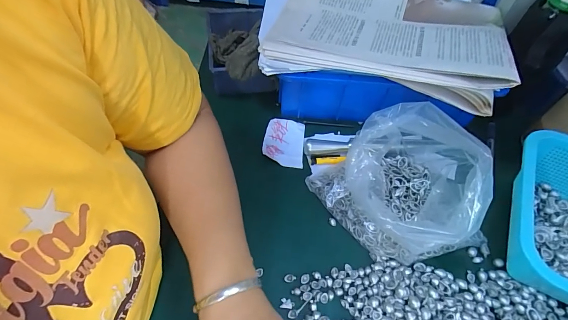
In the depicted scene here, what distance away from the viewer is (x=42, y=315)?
175 mm

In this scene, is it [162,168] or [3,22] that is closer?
[3,22]

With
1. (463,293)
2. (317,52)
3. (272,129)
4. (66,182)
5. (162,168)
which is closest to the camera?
(66,182)

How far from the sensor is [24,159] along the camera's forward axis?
15.0 centimetres

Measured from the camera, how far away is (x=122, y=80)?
0.677 feet

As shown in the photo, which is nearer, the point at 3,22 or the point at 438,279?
the point at 3,22

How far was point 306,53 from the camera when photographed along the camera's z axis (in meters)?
0.372

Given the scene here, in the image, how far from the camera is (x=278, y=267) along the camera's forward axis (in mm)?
327

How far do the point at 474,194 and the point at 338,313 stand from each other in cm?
17.4

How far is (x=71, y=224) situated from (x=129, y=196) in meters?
0.043

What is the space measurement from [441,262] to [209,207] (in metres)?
0.256

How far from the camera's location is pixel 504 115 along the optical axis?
1.528ft

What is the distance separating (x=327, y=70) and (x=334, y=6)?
0.426 feet

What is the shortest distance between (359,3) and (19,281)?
46.7 cm

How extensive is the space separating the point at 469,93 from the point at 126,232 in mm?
355

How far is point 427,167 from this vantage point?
369 millimetres

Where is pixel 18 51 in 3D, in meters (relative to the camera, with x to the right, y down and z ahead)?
(-0.121, -0.050, 0.143)

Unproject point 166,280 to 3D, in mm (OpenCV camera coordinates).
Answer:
(-110, 113, 291)

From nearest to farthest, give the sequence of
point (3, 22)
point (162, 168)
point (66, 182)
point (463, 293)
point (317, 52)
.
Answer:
point (3, 22) → point (66, 182) → point (162, 168) → point (463, 293) → point (317, 52)

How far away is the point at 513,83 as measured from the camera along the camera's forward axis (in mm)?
316

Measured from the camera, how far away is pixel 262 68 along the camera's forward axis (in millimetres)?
377

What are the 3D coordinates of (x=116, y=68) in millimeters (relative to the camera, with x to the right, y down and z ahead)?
(-107, -59, 200)

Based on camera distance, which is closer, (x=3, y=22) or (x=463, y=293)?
(x=3, y=22)
